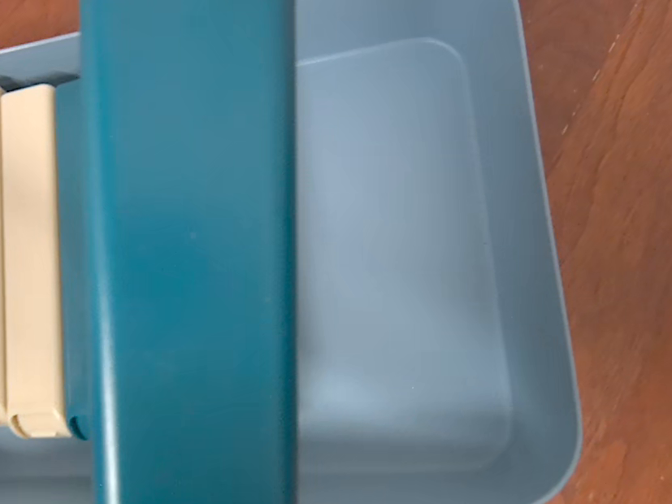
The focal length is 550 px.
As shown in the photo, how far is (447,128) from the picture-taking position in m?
0.25

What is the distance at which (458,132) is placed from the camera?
0.817ft

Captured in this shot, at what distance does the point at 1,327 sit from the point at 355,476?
157 mm

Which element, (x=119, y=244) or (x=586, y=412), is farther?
(x=586, y=412)

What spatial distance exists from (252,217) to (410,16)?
204mm

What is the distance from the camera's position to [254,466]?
67 millimetres

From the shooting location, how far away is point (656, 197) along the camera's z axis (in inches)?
9.62

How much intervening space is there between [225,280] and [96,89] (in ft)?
0.10

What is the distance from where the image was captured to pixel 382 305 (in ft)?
0.76

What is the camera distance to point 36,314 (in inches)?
7.98

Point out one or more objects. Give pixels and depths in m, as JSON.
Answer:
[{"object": "storage box", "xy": [541, 208], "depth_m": 0.208}]

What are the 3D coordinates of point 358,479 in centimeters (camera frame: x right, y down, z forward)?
(0.8, 8.2, 21.1)

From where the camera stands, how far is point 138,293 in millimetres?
65

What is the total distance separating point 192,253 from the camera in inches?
2.66

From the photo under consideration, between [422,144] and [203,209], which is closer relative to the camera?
[203,209]

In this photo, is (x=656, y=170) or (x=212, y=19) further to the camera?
(x=656, y=170)

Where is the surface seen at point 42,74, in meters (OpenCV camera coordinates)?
(-0.138, -0.079, 0.243)
